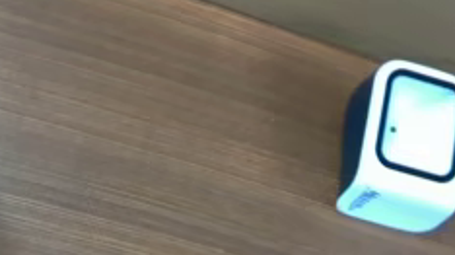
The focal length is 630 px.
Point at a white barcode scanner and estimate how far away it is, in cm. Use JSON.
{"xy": [411, 104], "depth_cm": 52.1}
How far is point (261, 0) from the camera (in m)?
0.636
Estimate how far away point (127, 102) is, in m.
0.568
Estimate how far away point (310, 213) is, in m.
0.542
